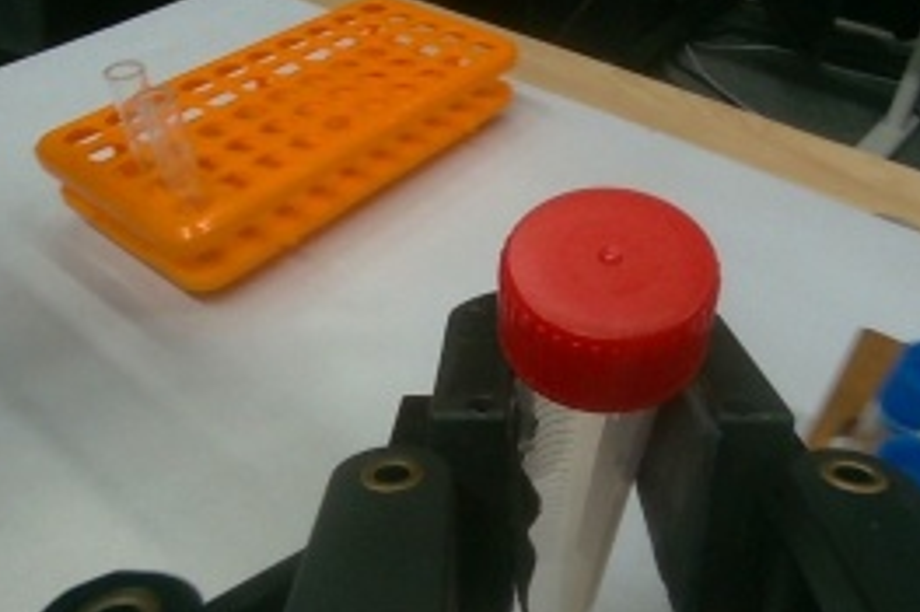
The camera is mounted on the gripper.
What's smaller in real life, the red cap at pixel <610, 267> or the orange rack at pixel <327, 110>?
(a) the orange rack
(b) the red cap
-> (b)
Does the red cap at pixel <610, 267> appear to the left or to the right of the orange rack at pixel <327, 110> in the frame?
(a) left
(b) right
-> (b)
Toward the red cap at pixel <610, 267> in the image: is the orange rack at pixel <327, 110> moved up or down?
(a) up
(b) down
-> (b)
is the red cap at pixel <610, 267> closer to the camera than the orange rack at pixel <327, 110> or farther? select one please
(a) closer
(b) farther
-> (a)
